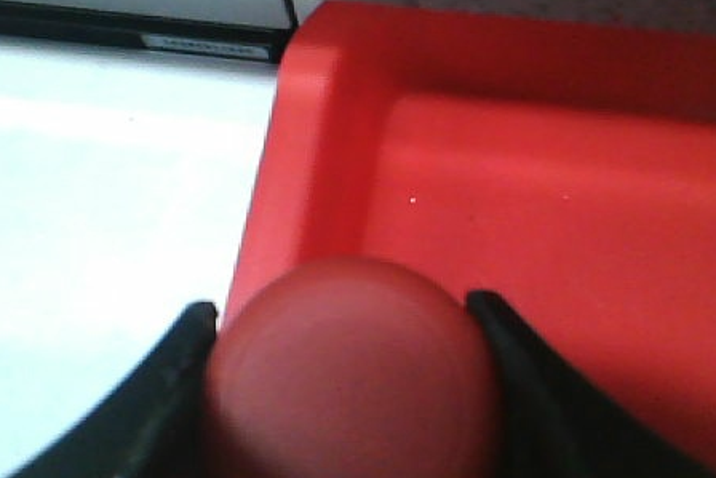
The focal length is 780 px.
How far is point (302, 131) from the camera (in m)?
0.184
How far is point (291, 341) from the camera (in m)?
0.093
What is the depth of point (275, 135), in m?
0.184
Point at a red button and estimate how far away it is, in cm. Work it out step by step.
Pixel: (349, 403)
Edge pixels: (208, 402), (499, 402)
Size in pixels = 499 - 208 = 291 px
True size ≈ 3.3 cm
Distance from the camera = focal length × true size / size in pixels = 780 × 3.3 / 291 = 8.8 cm
